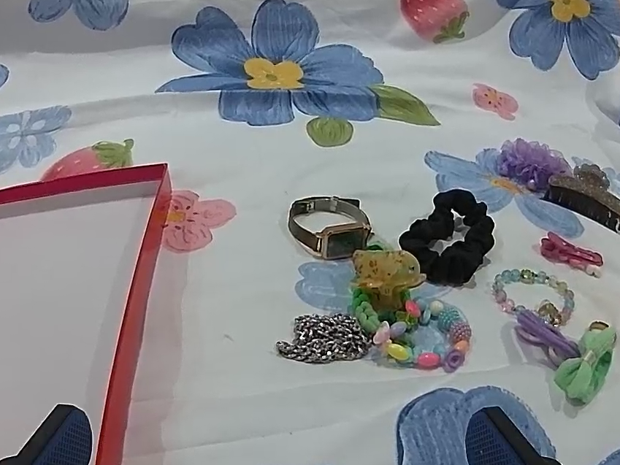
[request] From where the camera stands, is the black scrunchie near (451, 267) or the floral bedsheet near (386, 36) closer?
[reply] the black scrunchie
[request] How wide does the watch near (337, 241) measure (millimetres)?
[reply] 58 millimeters
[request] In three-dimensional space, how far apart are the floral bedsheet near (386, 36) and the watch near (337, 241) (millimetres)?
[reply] 449 millimeters
